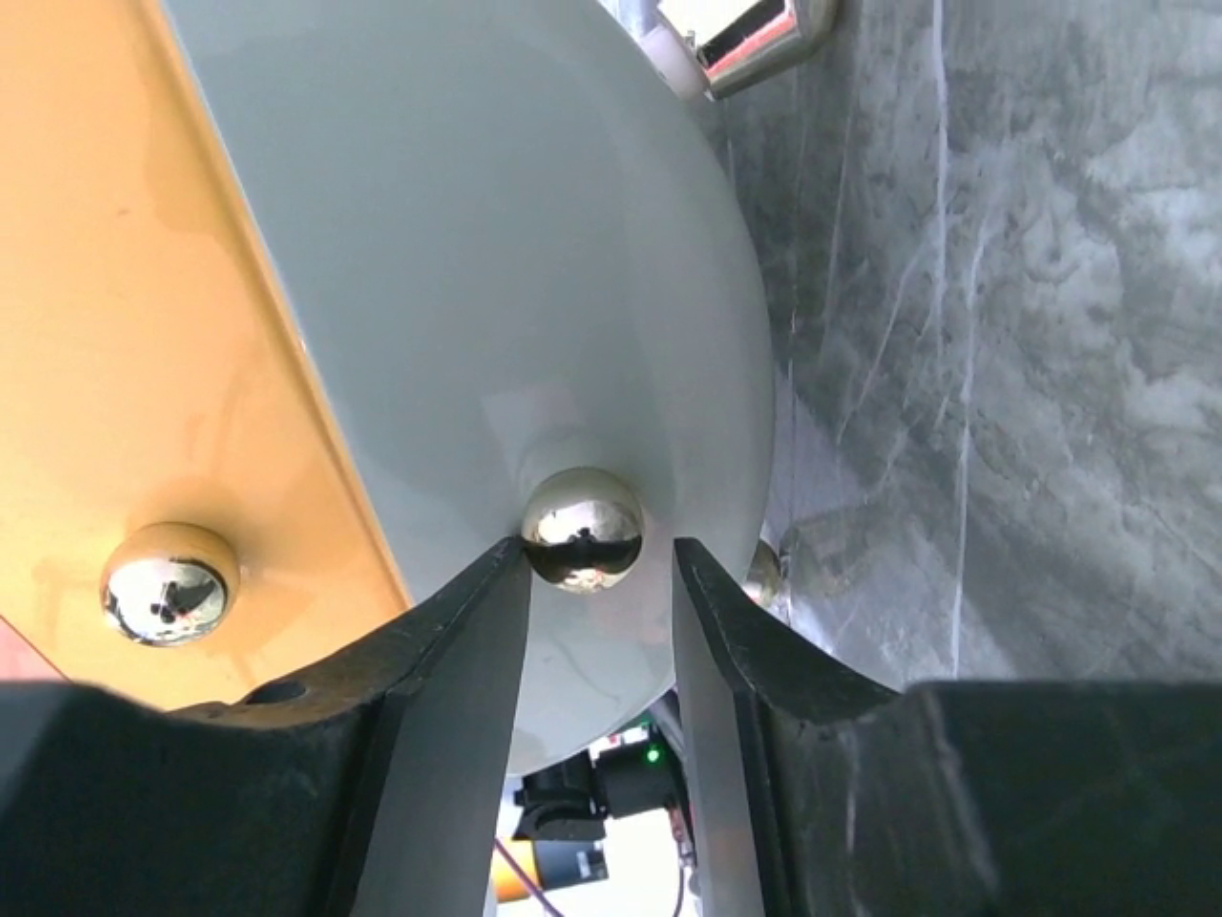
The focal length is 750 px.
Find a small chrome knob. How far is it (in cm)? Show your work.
Position in the image: (583, 524)
Edges: (582, 469), (582, 593)
Apparent span = 593 - 469 = 124 px
Real span ≈ 2.4 cm
Distance from the camera = focal length * real span / apparent span = 750 * 2.4 / 124 = 14.5 cm
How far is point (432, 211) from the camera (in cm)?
12.0
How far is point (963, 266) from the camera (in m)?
0.107
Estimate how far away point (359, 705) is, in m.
0.065
